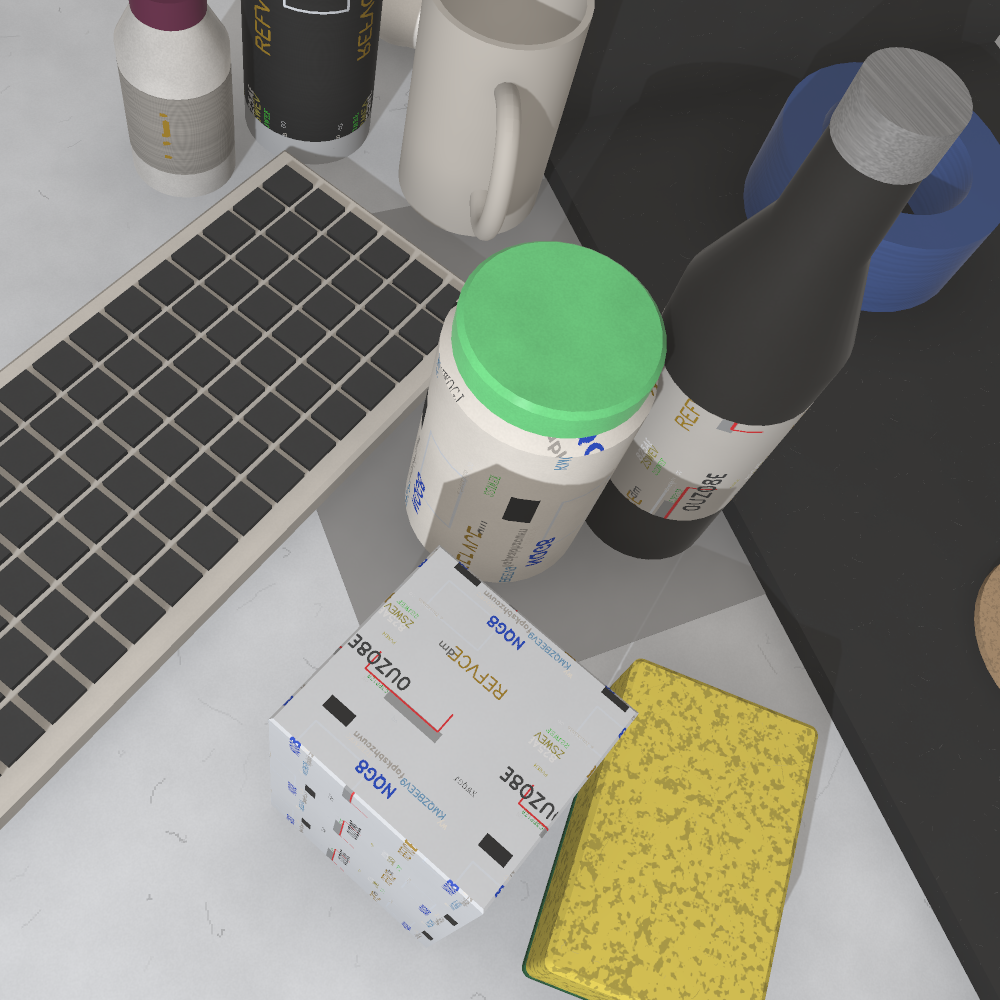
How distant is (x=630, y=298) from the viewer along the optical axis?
351mm

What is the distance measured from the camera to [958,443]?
504mm

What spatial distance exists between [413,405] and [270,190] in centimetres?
12.2

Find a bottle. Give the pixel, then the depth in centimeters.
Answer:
(777, 307), 32.1 centimeters

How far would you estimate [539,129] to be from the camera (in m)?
0.469

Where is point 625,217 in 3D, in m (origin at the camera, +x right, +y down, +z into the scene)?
(0.061, -0.137, 0.528)

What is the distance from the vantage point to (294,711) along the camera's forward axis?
286 millimetres

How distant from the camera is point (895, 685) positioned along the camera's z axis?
443mm

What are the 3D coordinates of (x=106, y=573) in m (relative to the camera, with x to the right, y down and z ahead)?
(-0.145, 0.027, 0.399)

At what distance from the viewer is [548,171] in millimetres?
541

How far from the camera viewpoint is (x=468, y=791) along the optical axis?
0.285 m

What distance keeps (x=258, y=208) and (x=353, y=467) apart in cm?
13.1

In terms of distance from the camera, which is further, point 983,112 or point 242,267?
point 983,112

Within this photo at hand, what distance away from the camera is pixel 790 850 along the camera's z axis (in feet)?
1.237

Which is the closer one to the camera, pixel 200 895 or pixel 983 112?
pixel 200 895

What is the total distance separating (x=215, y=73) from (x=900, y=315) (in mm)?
336

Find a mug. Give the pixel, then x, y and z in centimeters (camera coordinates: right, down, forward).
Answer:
(472, 101), at (-1.1, -16.4, 44.8)

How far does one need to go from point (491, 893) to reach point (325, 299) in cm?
27.9
